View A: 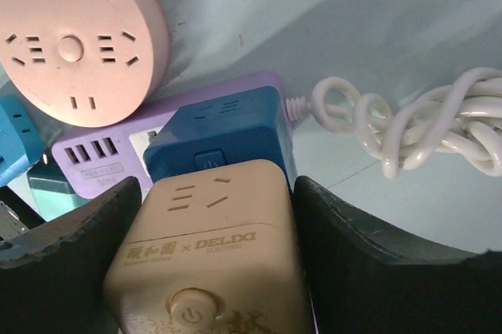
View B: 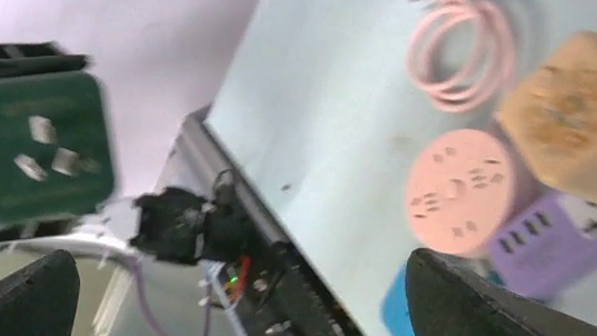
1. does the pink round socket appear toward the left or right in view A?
left
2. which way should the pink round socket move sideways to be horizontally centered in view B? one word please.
left
